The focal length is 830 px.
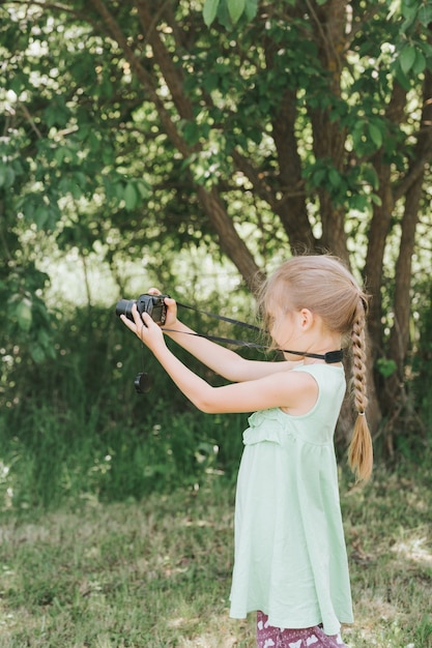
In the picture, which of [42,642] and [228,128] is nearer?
[42,642]

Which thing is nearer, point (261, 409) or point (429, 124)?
point (261, 409)

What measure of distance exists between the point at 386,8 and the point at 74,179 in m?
1.52

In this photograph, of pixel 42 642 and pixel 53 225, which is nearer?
pixel 42 642

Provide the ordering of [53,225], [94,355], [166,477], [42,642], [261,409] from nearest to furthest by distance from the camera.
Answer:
[261,409] < [42,642] < [53,225] < [166,477] < [94,355]

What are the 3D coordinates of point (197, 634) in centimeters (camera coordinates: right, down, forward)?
(-7, 111, 298)

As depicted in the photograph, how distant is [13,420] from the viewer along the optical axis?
204 inches

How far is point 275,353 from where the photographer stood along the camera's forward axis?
481 centimetres

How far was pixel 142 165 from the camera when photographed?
5.41 meters

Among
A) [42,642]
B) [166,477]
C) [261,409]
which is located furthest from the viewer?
[166,477]

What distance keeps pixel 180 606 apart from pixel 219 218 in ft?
7.43

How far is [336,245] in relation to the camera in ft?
15.6

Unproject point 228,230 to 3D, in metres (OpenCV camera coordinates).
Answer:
(0.07, -0.53, 4.70)

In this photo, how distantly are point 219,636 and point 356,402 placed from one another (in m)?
1.22

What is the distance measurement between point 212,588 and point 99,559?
596 millimetres

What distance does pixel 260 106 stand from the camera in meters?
3.96

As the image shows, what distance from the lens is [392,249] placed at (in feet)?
18.9

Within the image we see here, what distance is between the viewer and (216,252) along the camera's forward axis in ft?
18.4

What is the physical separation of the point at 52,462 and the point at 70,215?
1600 millimetres

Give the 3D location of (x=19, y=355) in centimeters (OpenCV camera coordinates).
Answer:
(-128, 21, 540)

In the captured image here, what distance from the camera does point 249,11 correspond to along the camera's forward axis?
8.11 feet

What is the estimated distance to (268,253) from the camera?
221 inches

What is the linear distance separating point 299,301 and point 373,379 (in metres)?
3.10
